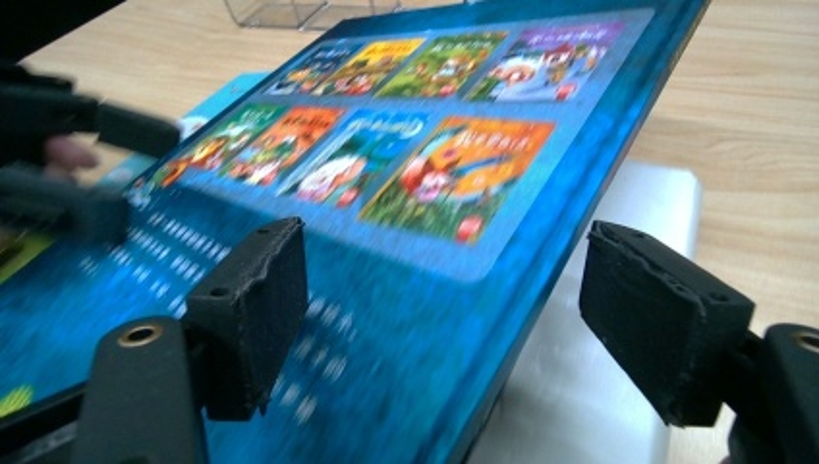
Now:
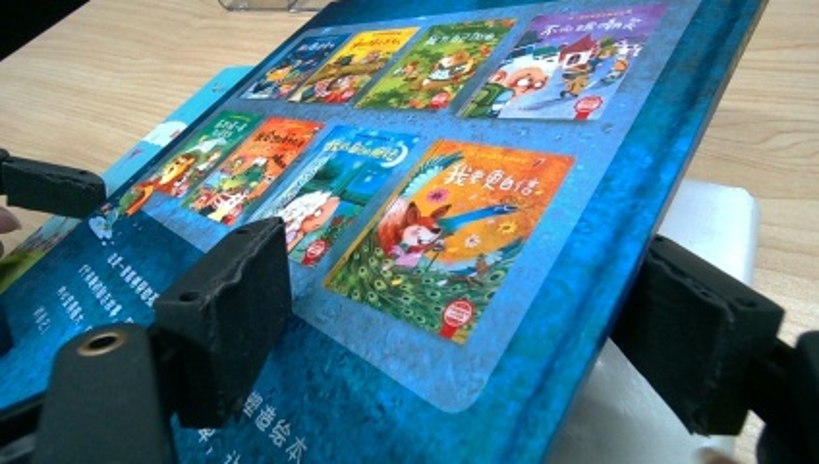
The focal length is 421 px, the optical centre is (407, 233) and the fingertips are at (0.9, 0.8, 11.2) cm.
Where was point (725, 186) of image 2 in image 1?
[675, 169]
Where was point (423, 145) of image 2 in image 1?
[436, 121]
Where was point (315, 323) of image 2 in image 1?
[354, 242]
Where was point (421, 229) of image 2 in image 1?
[437, 176]
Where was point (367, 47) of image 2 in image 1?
[381, 53]
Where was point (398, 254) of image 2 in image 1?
[420, 193]
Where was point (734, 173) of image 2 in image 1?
[685, 165]
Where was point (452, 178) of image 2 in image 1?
[461, 141]
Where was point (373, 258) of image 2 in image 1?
[399, 197]
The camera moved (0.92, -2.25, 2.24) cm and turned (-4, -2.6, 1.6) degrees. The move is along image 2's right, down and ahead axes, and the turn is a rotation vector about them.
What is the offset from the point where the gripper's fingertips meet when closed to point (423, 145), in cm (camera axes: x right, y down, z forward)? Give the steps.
Match in image 1: (436, 121)
Lens distortion: small
Without the rotation = (436, 121) rotated by (4, 2.6, -1.6) degrees = (452, 87)
Parallax in y = 87 - 145 = -58 px
Pixels from centre = 87 - 233 = -146 px
Depth = (focal length * move down - pixels from centre * move ahead) / parallax = (421 * (-2.25) - (-146) * 2.24) / (-58) = (-947.25 - (-327.04)) / (-58) = -620.21 / (-58) = 10.7 cm
Right of the camera = (x - centre x) * depth / focal length = (423 - 407) * 10.7 / 421 = 0.4 cm
Down from the camera = (y - centre y) * depth / focal length = (145 - 233) * 10.7 / 421 = -2.2 cm
Offset = (right, down, depth) - fingertips = (0.4, -2.2, 10.7) - (0.9, 0.8, 11.2) = (-0.5, -3.0, -0.5) cm
Between the fingers? no
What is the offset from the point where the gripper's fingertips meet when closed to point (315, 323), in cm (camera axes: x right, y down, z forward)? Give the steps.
Match in image 1: (354, 242)
Lens distortion: small
Without the rotation = (354, 242) rotated by (4, 2.6, -1.6) degrees = (373, 214)
Parallax in y = 214 - 323 = -109 px
Pixels from centre = 214 - 233 = -19 px
Depth = (focal length * move down - pixels from centre * move ahead) / parallax = (421 * (-2.25) - (-19) * 2.24) / (-109) = (-947.25 - (-42.56)) / (-109) = -904.69 / (-109) = 8.3 cm
Right of the camera = (x - centre x) * depth / focal length = (315 - 407) * 8.3 / 421 = -1.8 cm
Down from the camera = (y - centre y) * depth / focal length = (323 - 233) * 8.3 / 421 = 1.8 cm
Offset = (right, down, depth) - fingertips = (-1.8, 1.8, 8.3) - (0.9, 0.8, 11.2) = (-2.7, 1.0, -2.9) cm
Between the fingers? maybe
